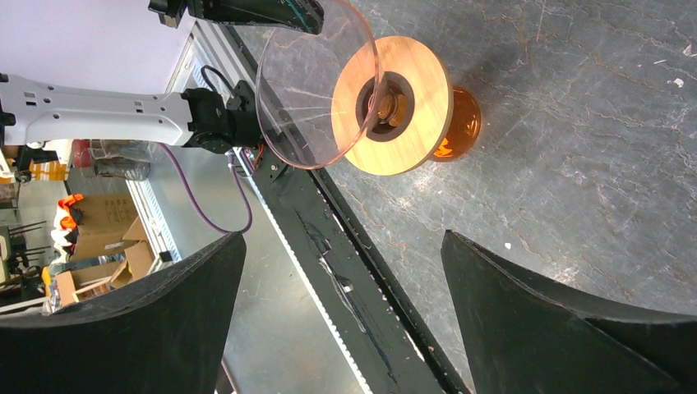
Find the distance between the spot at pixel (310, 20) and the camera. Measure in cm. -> 24.4 cm
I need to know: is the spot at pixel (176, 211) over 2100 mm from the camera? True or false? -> false
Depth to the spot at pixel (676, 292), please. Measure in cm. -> 30.7 cm
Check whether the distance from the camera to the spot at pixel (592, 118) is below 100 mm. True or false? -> false
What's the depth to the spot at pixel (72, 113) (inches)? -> 15.9 in
